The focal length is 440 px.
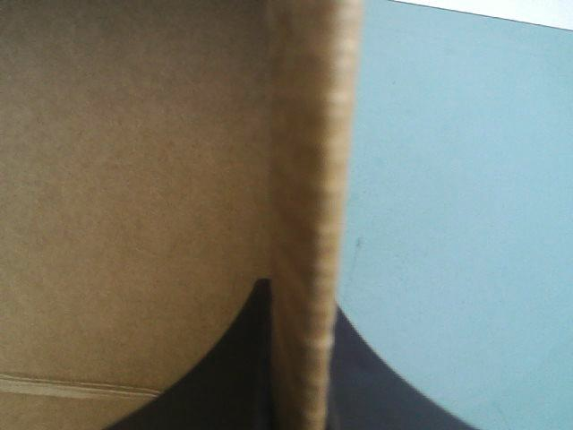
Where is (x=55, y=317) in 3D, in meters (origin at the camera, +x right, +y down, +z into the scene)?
(-0.090, 0.048, 0.175)

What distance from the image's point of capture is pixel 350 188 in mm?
484

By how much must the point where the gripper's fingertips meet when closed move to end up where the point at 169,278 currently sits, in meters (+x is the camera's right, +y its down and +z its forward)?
(-0.045, 0.000, 0.046)

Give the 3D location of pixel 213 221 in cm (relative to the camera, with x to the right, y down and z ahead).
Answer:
(-2.7, 1.0, 16.3)

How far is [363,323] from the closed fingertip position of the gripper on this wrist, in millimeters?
322

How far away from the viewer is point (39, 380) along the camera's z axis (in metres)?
0.178

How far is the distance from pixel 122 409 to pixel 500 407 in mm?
349

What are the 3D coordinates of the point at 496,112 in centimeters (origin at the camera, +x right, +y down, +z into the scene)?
(25.2, -9.8, 53.2)

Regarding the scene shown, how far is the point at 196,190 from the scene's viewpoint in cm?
16.2

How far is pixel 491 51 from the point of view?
57.3 centimetres

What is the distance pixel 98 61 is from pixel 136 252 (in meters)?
0.070

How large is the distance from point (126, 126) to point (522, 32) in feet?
1.957

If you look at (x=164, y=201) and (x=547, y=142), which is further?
(x=547, y=142)

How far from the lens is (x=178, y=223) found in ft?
0.540

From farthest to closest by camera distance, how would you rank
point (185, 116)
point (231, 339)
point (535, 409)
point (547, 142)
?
point (547, 142)
point (535, 409)
point (185, 116)
point (231, 339)

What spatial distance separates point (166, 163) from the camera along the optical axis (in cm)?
16.1

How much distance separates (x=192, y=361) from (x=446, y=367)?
311mm

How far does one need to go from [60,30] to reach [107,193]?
0.058 metres

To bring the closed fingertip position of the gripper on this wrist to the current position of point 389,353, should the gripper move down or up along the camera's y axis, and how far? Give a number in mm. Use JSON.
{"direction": "down", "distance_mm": 115}

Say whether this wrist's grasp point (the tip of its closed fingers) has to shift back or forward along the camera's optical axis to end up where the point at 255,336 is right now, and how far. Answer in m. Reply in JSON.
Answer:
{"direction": "back", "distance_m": 0.035}

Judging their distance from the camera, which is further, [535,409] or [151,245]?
[535,409]

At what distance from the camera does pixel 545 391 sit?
1.307ft

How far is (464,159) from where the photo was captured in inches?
19.80

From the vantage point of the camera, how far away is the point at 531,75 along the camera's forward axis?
0.557 m

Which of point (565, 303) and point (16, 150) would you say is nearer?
point (16, 150)

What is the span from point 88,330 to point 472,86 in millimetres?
517

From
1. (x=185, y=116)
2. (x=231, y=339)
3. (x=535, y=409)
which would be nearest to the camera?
(x=231, y=339)
